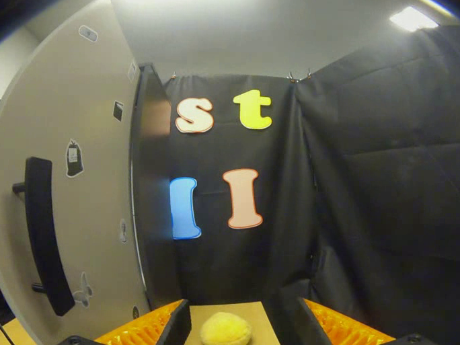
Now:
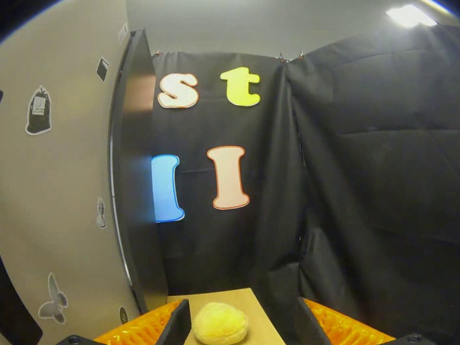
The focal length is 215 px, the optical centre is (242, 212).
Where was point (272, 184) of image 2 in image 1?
[284, 204]
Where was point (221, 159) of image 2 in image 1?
[236, 182]
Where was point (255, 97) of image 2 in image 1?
[267, 120]
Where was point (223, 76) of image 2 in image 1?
[236, 99]
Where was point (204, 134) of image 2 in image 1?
[220, 157]
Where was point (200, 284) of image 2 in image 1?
[215, 296]
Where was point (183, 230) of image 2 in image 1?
[199, 247]
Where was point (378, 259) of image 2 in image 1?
[383, 276]
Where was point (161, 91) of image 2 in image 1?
[178, 116]
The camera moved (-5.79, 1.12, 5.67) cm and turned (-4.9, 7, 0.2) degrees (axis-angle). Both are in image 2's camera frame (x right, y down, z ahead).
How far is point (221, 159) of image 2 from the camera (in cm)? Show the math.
Same point in image 1: (236, 182)
Lens distortion: too large to triangulate
Depth by eye ≈ 91.7 cm
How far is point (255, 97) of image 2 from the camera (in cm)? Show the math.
Same point in image 1: (267, 120)
Lens distortion: too large to triangulate
Depth by eye ≈ 92.9 cm
